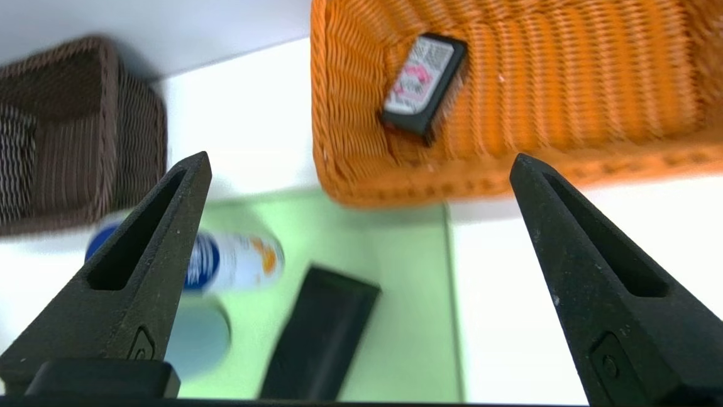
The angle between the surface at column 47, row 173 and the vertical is 89°.
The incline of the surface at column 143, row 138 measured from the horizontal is 79°.
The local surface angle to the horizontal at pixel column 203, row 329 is 86°.
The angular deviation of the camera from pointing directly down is 20°.
